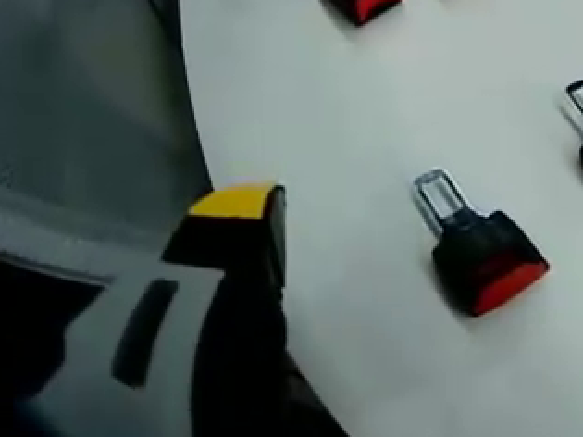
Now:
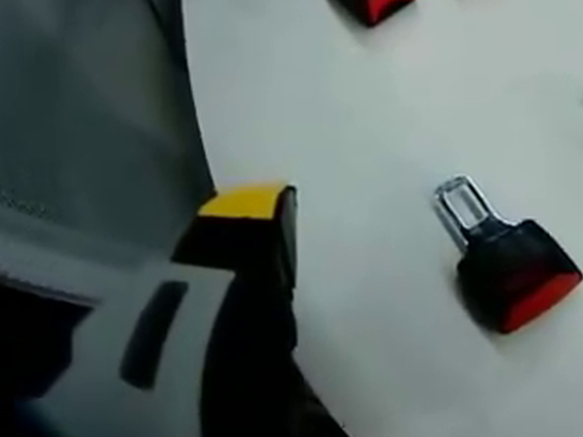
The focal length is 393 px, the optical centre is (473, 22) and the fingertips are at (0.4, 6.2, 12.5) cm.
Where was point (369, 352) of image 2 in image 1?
[349, 334]
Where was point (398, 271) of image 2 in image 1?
[378, 258]
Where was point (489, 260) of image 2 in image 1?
[462, 247]
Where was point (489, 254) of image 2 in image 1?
[462, 242]
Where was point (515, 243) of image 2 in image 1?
[486, 233]
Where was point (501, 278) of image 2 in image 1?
[472, 265]
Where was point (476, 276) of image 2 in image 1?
[449, 263]
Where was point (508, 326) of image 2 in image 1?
[478, 310]
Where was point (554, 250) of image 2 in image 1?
[521, 241]
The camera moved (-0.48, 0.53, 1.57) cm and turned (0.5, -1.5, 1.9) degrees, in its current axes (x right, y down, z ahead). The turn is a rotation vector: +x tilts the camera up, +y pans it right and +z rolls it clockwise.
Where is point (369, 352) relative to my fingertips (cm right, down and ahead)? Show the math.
In image 1: (349, 334)
Lens distortion: too large to triangulate
Estimated depth ≈ 13.7 cm
Right of the camera ≈ -5.1 cm
Down from the camera ≈ 16.3 cm
Offset = (right, down, depth) − fingertips = (-5.1, 16.3, 13.7) − (0.4, 6.2, 12.5) = (-5.5, 10.1, 1.2) cm
Between the fingers? no
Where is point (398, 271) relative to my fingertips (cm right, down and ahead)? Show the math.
In image 1: (378, 258)
Lens distortion: too large to triangulate
Estimated depth ≈ 17.1 cm
Right of the camera ≈ -3.8 cm
Down from the camera ≈ 12.8 cm
Offset = (right, down, depth) − fingertips = (-3.8, 12.8, 17.1) − (0.4, 6.2, 12.5) = (-4.2, 6.6, 4.6) cm
Between the fingers? no
